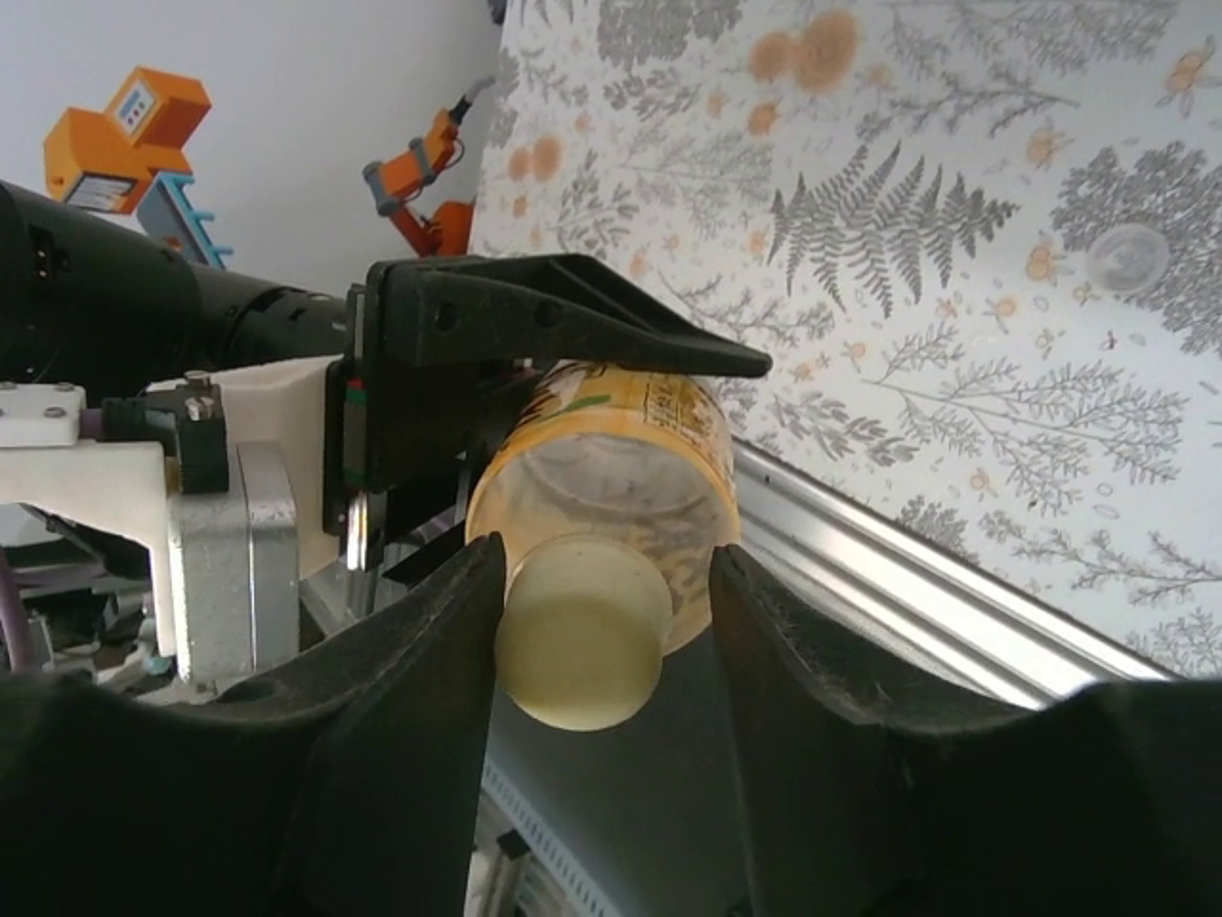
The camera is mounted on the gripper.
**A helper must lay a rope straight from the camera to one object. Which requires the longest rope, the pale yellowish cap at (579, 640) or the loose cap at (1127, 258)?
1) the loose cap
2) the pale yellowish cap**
1

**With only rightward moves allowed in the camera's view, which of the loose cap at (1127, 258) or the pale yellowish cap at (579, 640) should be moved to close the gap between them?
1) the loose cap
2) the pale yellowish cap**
2

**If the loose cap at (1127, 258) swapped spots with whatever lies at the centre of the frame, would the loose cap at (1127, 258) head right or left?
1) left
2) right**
1

